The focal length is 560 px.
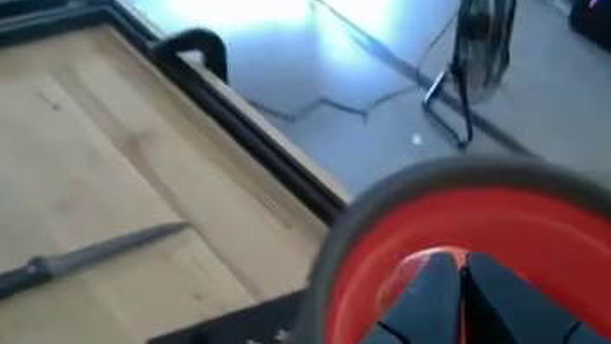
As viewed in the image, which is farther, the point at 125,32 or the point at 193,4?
the point at 193,4

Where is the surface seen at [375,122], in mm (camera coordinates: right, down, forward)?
(259, -178, 2011)

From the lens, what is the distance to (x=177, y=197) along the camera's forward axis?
1.764ft

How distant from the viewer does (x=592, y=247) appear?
0.275 m

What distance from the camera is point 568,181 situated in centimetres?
27.3

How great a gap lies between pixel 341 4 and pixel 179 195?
7.359 ft

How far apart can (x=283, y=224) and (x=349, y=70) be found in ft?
5.831

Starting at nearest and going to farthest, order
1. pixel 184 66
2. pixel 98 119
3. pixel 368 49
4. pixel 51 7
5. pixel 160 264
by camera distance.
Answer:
pixel 160 264 < pixel 98 119 < pixel 184 66 < pixel 51 7 < pixel 368 49

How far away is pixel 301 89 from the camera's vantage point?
2.114 metres

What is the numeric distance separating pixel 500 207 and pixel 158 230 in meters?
0.315

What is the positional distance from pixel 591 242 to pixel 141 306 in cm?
33.3

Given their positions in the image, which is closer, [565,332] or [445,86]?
[565,332]

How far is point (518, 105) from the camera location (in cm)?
218.7

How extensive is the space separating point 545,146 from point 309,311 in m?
2.021

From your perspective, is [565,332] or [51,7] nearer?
[565,332]

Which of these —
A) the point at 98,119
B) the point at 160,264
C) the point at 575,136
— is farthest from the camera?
the point at 575,136

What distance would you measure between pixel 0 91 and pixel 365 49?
1.878 metres

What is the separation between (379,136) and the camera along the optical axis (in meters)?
1.957

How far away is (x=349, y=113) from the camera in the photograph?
6.688ft

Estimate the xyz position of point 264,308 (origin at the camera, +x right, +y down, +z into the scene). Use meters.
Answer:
(-0.020, 0.071, 0.302)

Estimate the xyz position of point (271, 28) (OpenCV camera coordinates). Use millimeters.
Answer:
(-126, -592, 2390)

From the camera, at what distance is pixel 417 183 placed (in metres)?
0.267

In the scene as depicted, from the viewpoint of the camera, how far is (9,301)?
453 mm
